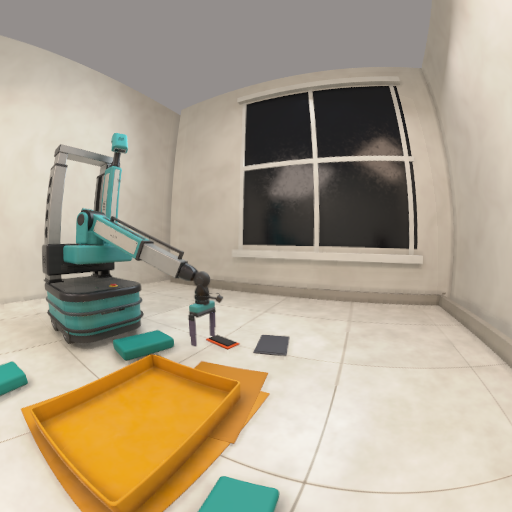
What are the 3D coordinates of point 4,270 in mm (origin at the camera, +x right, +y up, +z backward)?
(-2079, -120, -1101)

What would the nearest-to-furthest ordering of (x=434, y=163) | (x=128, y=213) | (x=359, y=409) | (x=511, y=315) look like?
1. (x=359, y=409)
2. (x=511, y=315)
3. (x=434, y=163)
4. (x=128, y=213)

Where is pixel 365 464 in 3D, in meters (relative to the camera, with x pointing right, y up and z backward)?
(0.245, -0.467, -0.328)

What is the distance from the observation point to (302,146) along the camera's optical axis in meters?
2.092

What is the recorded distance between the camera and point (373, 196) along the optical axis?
6.027 feet

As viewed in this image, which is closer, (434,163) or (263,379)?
(263,379)

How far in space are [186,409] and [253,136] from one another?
2492mm

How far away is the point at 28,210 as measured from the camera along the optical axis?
129.3 cm

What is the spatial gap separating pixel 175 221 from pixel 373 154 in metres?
2.385

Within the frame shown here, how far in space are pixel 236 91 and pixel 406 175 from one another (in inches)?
86.12

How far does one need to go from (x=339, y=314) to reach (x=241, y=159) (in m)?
1.845

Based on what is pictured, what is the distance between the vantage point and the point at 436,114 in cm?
147.1

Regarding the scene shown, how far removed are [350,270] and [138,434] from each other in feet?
6.390

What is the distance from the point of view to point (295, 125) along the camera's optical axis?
2108mm

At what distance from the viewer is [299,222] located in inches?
84.40

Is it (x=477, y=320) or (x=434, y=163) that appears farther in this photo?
(x=434, y=163)

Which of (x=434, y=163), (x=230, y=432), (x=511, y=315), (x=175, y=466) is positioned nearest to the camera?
(x=175, y=466)

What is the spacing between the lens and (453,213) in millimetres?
1504

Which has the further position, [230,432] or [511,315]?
[511,315]

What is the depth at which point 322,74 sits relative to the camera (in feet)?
6.336

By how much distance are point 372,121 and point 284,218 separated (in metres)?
1.327

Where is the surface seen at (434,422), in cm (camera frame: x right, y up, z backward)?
(50.1, -46.8, -39.2)

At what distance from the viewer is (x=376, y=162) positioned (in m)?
1.800
